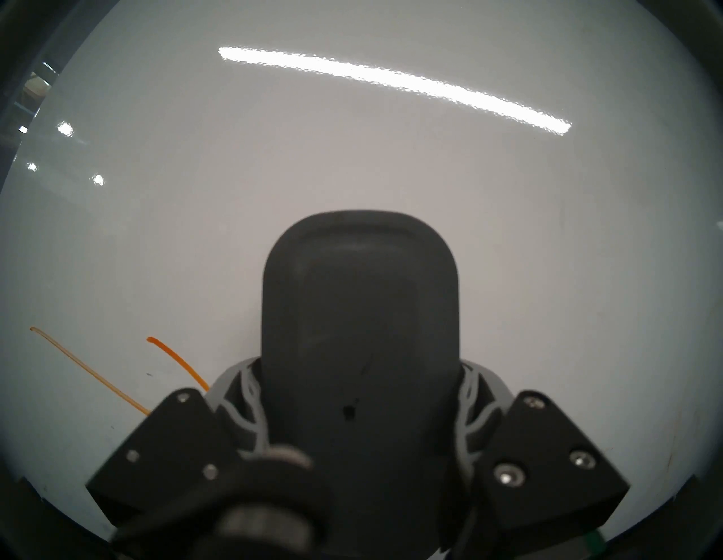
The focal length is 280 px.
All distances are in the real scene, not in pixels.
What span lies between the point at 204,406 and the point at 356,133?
0.222 metres

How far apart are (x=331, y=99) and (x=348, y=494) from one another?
0.269 metres

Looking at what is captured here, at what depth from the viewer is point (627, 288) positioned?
0.750 feet

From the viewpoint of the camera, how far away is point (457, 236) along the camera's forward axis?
221mm

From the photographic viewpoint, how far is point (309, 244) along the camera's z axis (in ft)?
0.316

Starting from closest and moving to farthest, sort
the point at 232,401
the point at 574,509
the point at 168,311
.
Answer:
the point at 574,509, the point at 232,401, the point at 168,311

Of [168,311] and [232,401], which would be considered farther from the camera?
[168,311]

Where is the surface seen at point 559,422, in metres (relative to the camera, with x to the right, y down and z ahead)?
(0.052, 0.038, 0.062)

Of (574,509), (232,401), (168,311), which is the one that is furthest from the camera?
(168,311)

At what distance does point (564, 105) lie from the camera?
23.1cm

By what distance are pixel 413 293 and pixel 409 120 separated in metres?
0.195

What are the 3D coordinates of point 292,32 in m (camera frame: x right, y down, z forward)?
(-0.061, -0.227, 0.225)

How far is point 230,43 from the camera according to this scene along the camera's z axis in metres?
0.223

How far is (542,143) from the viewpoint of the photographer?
231 mm

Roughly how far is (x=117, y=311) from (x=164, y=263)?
0.214ft

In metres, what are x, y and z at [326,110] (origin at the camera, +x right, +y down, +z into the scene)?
(-0.026, -0.139, 0.224)

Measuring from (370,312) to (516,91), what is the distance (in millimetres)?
274

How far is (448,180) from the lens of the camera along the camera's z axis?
0.227 metres

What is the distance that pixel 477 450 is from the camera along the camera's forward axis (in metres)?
0.070

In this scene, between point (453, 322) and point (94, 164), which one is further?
point (94, 164)

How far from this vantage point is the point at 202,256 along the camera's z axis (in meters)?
0.215
